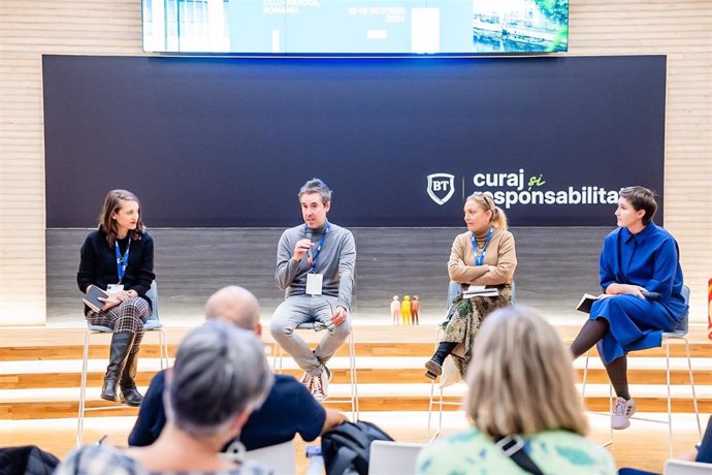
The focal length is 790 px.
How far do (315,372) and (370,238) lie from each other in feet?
8.02

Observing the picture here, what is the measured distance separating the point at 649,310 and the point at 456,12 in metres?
3.49

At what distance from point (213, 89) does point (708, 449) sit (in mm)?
5625

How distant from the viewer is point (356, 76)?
714cm

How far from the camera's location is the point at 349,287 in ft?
16.4

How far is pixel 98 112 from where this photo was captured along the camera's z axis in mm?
6988

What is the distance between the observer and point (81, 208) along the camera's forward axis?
6.98 meters

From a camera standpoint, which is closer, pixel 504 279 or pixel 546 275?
pixel 504 279

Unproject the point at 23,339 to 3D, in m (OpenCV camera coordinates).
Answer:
(-2.56, 0.78, 6.07)

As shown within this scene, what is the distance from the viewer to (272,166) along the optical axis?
23.4ft

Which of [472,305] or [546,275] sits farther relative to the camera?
[546,275]

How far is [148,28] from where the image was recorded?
6867 millimetres

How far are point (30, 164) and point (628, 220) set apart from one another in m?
5.09

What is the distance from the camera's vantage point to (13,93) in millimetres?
6949

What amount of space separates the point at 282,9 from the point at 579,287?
142 inches

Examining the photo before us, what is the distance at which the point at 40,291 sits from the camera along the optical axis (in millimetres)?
7020

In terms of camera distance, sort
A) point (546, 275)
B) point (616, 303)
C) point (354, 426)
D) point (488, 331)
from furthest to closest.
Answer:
1. point (546, 275)
2. point (616, 303)
3. point (354, 426)
4. point (488, 331)

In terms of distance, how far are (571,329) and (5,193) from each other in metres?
5.03

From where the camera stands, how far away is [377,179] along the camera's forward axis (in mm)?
7176

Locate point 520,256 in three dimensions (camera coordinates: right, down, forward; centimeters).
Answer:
(148, 17, 710)

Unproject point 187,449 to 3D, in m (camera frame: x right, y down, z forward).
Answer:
(-0.31, 0.39, 1.44)

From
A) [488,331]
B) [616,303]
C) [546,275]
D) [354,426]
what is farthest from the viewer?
[546,275]
